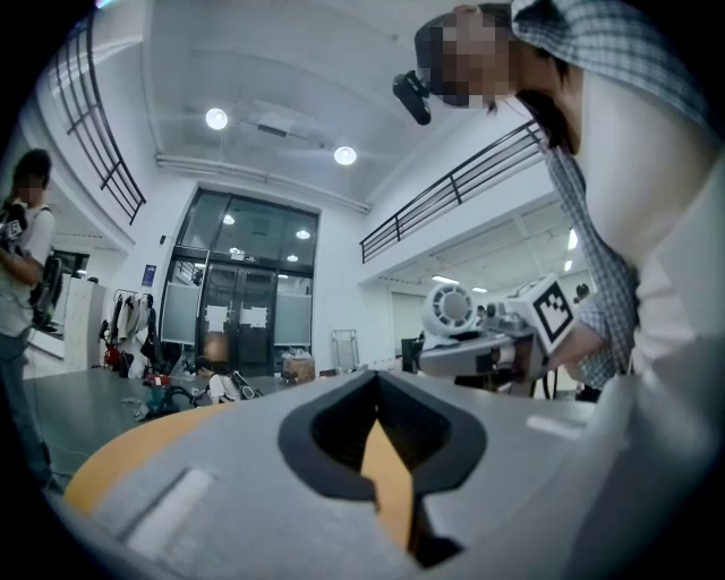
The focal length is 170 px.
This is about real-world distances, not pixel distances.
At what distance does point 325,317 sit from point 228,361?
1.908 metres

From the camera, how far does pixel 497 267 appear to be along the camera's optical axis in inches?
116.90

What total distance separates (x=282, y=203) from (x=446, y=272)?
3.781 m

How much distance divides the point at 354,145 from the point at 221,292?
3.643 m

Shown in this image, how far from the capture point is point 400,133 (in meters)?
2.435

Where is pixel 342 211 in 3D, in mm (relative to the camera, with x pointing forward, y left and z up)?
(3844, 551, 1859)

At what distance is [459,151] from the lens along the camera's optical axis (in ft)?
6.672

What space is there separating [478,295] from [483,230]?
399.4cm

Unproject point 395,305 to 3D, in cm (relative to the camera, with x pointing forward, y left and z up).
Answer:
(411.0, -73.2, -39.4)

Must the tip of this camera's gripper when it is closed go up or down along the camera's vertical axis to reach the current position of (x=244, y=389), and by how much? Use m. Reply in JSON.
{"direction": "down", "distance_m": 0.886}

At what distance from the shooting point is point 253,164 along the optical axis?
262.8 cm

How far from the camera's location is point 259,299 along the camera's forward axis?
2.832m

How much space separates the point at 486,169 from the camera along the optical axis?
1568 millimetres

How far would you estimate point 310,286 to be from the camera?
337.5cm

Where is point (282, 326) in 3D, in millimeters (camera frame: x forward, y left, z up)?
(2918, 1525, -692)

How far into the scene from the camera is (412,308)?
4435mm

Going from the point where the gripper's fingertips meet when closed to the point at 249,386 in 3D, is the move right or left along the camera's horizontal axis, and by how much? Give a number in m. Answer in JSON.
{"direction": "left", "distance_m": 1.122}

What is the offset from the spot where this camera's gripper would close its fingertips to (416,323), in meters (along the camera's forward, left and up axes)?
(4.291, -1.334, -0.861)

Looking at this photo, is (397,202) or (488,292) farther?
(488,292)

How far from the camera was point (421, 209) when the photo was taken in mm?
2575

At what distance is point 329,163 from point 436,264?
117.88 inches

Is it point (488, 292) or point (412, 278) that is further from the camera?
point (488, 292)

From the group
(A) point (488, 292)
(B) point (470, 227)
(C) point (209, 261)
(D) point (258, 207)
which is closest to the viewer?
(B) point (470, 227)

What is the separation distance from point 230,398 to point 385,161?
14.505 ft

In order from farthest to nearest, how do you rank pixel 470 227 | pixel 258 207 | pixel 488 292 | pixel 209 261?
pixel 488 292 > pixel 258 207 > pixel 209 261 > pixel 470 227

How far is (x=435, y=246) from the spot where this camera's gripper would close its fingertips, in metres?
2.298
